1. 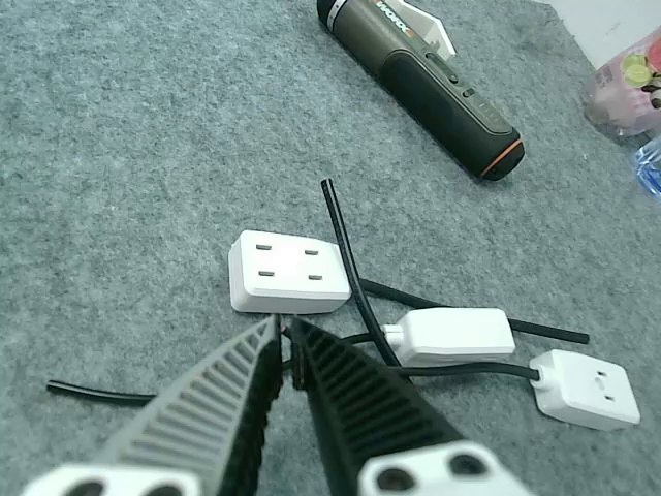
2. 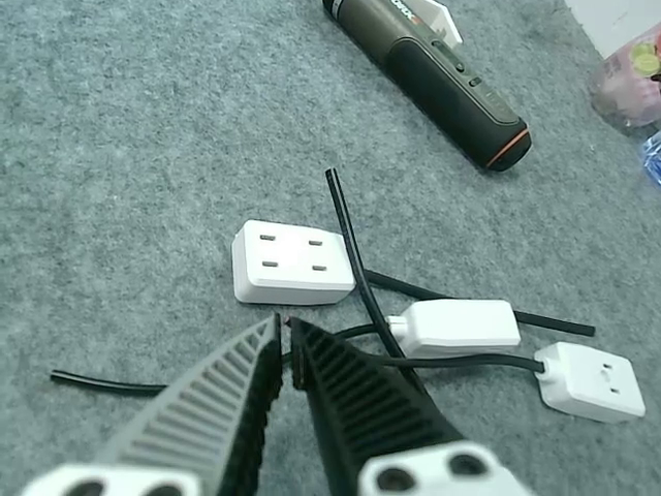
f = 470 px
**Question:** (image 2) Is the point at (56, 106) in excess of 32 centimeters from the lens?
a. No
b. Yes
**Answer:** a.

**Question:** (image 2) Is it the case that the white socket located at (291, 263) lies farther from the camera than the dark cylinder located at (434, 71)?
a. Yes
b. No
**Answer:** b.

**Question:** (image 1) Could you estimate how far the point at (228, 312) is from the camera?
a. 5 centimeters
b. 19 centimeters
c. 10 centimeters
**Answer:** b.

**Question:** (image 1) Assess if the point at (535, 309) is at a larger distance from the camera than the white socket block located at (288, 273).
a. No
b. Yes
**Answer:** b.

